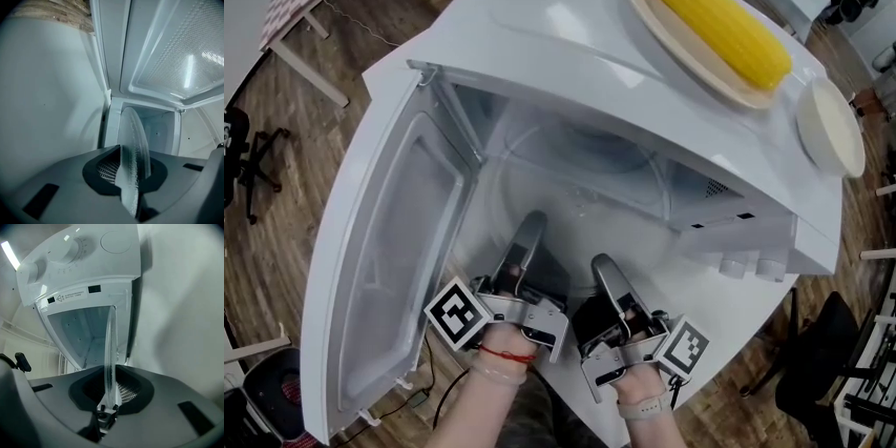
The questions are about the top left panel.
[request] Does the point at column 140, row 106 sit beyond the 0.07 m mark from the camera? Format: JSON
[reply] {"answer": true}
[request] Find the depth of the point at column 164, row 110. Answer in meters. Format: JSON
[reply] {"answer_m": 0.168}
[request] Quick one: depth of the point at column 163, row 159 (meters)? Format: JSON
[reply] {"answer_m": 0.047}
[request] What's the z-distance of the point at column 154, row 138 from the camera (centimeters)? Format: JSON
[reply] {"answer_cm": 27.0}
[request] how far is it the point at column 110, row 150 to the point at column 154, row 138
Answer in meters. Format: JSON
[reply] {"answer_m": 0.285}
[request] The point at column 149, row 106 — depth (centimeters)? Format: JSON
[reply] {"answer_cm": 15.9}
